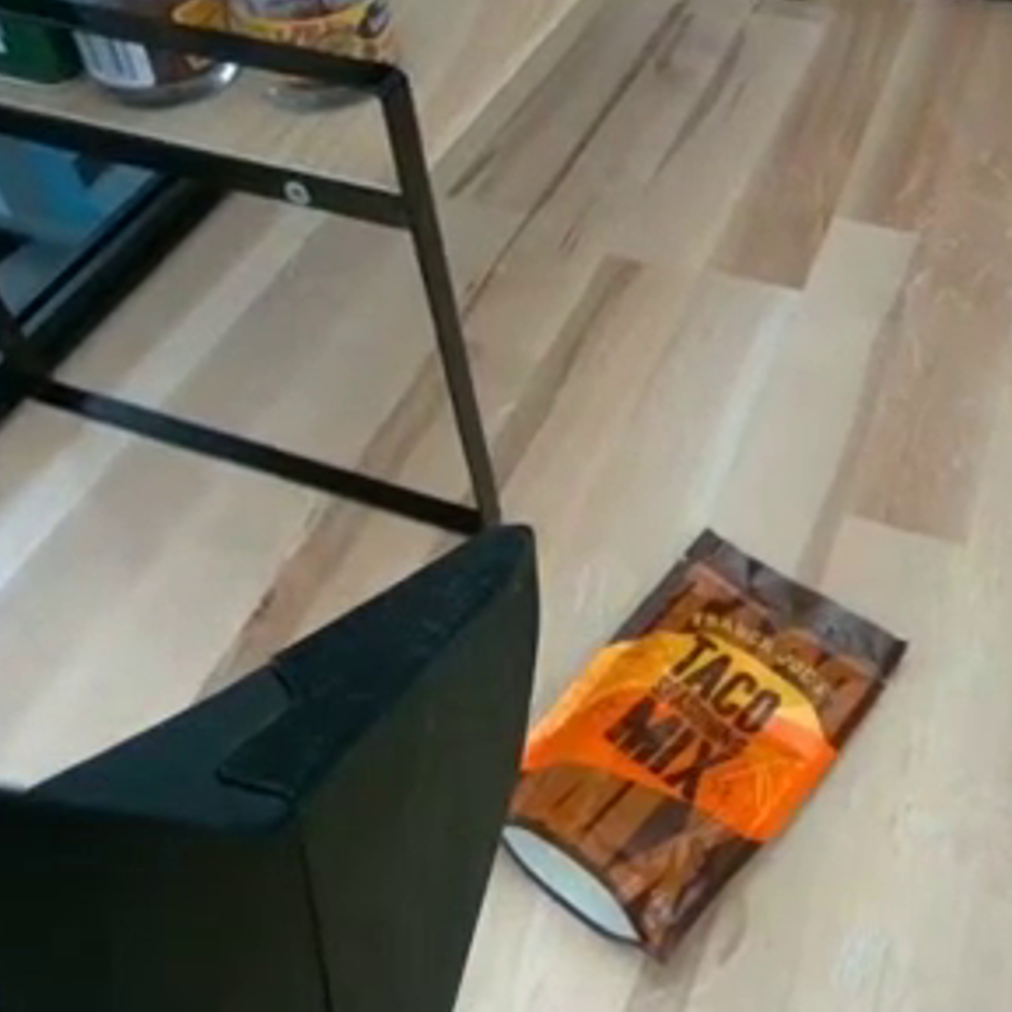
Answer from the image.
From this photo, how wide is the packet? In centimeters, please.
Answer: 7.5 cm.
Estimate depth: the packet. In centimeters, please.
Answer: 33.4 cm.
